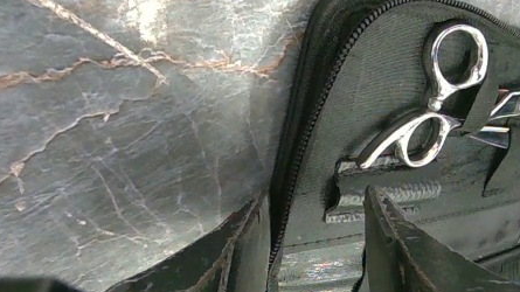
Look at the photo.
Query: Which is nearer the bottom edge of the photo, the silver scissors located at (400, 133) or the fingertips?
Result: the fingertips
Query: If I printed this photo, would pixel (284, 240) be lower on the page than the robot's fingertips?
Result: yes
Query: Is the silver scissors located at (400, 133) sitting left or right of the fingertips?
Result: right
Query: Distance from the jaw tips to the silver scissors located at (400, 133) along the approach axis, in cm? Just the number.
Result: 2.7
